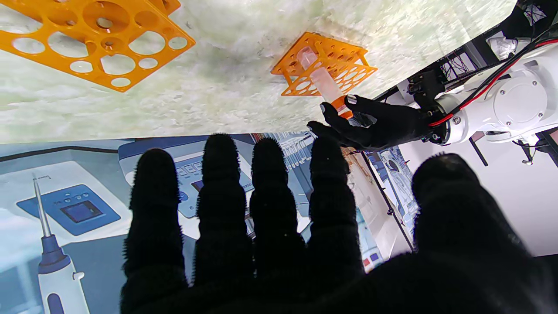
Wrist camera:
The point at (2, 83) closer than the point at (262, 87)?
yes

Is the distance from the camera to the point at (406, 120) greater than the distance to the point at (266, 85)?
no

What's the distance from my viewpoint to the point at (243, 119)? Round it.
60cm

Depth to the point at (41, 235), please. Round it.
40cm

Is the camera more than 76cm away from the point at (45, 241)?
no

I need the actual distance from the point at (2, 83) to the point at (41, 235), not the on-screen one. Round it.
29cm

